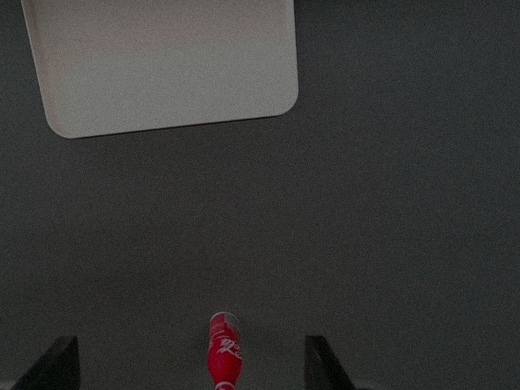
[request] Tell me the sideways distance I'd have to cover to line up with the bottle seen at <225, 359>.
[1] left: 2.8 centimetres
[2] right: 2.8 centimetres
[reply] [2] right: 2.8 centimetres
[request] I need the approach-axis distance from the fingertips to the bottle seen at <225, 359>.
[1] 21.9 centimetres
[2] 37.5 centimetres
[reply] [2] 37.5 centimetres
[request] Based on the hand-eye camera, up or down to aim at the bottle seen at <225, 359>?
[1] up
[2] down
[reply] [2] down
